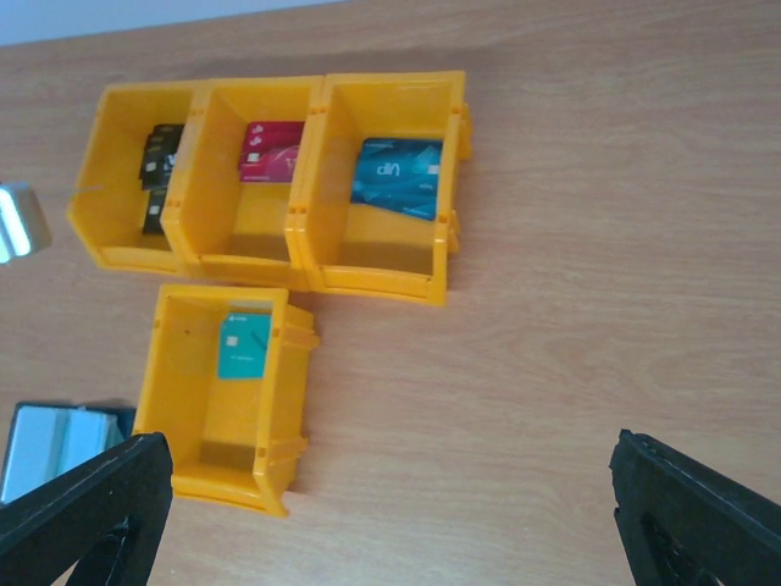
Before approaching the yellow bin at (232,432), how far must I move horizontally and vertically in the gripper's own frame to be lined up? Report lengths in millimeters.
Move 145 millimeters left and 237 millimeters down.

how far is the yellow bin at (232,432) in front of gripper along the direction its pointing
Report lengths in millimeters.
About 265 millimeters, forward only.

